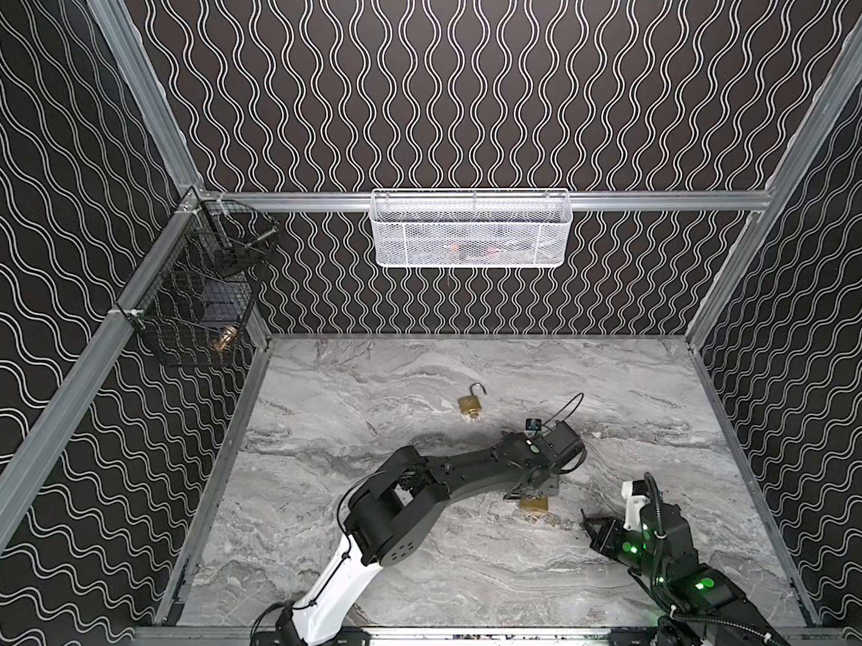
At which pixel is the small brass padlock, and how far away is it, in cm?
(470, 407), 106.9 cm
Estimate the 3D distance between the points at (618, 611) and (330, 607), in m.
0.511
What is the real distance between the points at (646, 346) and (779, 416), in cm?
36.7
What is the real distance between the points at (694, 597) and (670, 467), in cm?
42.2
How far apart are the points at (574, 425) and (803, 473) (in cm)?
43.9
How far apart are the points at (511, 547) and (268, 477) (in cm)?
52.9
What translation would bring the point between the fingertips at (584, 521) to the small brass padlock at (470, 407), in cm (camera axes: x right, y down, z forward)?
-21.0, -20.7, 20.6
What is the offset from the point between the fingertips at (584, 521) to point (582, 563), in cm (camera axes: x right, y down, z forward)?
-0.4, 7.9, -0.2
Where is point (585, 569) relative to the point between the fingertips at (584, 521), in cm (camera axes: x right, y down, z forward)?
-0.1, 8.7, -1.0
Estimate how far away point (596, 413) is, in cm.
107.8
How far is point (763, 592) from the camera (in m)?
0.827
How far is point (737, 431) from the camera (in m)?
1.091
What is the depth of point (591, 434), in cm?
104.2
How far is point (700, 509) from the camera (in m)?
0.923
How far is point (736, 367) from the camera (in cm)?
108.8
